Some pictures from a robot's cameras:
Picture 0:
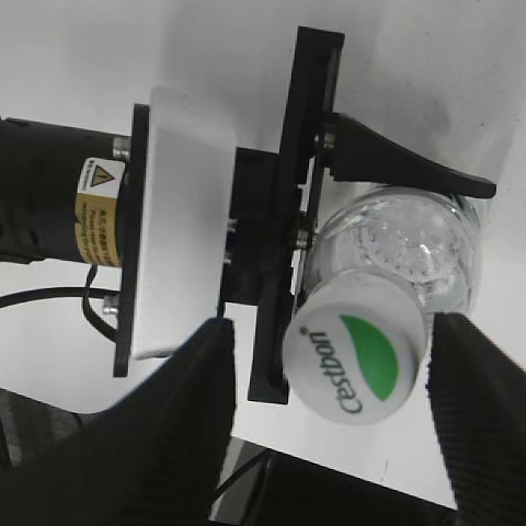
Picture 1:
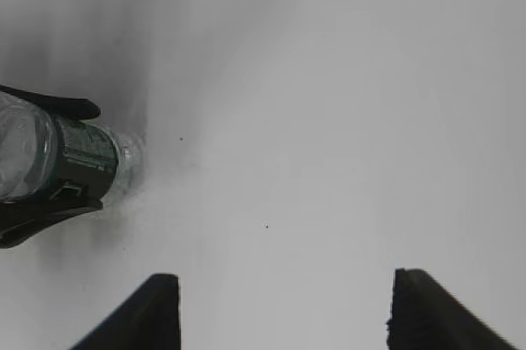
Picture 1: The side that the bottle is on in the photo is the left.
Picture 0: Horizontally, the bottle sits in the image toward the right.
